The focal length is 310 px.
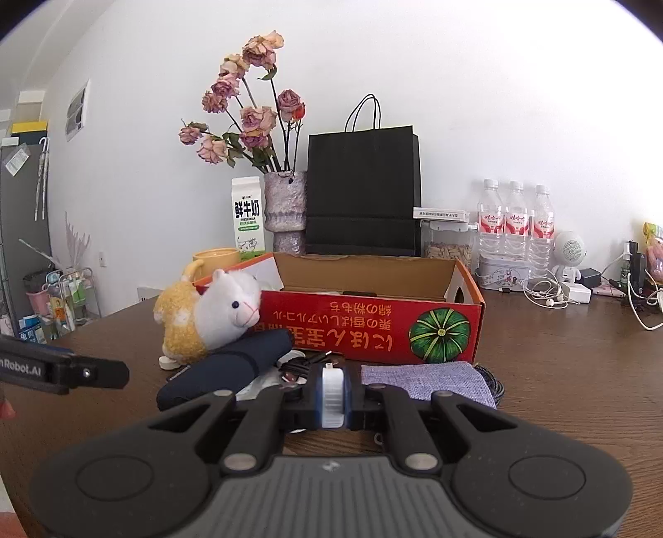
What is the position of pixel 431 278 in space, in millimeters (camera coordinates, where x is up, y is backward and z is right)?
(33, -487, 162)

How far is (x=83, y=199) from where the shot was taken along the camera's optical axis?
1.316 metres

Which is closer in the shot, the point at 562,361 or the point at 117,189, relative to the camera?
the point at 562,361

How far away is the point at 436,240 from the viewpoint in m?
0.616

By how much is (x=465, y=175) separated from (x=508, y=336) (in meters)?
0.445

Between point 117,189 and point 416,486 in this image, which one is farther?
point 117,189

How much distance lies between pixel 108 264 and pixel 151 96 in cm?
89.2

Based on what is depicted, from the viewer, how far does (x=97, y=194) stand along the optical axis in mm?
1237

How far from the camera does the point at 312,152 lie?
657 millimetres

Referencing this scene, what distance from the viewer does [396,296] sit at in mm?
515

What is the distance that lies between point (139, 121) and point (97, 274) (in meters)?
0.923

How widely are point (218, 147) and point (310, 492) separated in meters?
0.745

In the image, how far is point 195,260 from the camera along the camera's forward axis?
1.752ft

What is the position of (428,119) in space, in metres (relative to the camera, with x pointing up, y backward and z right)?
(0.430, -0.624, 0.230)

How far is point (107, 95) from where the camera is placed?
3.410ft

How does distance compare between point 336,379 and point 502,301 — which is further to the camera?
point 502,301

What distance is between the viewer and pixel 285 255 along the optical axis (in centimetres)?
55.0

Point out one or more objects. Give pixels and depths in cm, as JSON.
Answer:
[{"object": "navy pouch", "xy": [232, 368], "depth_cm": 23.3}, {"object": "small white ridged cap", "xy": [332, 397], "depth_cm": 10.5}, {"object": "open red cardboard box", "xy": [373, 327], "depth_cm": 29.6}, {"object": "purple cloth bag", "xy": [427, 379], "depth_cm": 22.2}]
